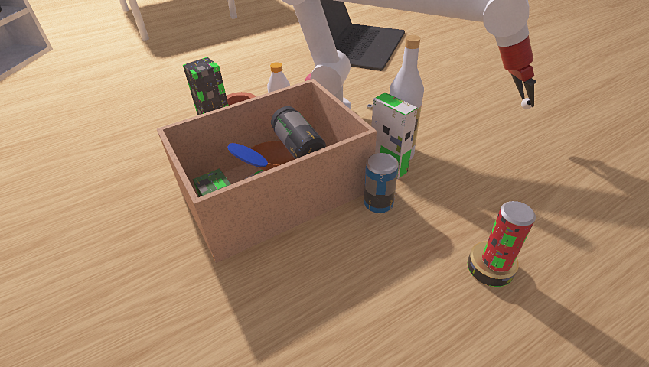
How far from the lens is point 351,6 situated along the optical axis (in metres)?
1.786

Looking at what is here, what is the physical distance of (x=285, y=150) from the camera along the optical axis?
0.968 m

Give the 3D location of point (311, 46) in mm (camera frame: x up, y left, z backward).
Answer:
(344, 34, -996)

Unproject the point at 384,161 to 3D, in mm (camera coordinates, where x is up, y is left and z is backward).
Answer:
(44, -122, -809)

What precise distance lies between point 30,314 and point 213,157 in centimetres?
46.0

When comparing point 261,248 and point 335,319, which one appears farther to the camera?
point 261,248

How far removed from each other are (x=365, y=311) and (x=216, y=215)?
316mm

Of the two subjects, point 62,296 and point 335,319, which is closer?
point 335,319

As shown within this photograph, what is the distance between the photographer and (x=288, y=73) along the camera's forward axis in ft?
4.421

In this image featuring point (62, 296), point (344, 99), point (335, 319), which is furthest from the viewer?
point (344, 99)

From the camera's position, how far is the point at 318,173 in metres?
0.790

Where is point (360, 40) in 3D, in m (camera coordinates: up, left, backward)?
(0.538, -0.136, -1.493)

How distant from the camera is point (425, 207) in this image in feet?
2.883

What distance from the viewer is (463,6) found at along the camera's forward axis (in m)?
0.826

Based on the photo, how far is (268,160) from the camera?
934 millimetres

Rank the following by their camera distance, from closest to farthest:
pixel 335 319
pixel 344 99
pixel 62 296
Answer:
pixel 335 319 < pixel 62 296 < pixel 344 99

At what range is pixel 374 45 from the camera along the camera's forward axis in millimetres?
1458

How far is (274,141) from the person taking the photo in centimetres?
96.0

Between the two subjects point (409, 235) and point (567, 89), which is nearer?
point (409, 235)

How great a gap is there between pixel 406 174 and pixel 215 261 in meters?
0.480

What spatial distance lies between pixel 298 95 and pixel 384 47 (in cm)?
62.0

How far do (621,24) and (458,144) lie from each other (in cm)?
108.8

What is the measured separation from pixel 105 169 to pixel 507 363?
0.982 meters
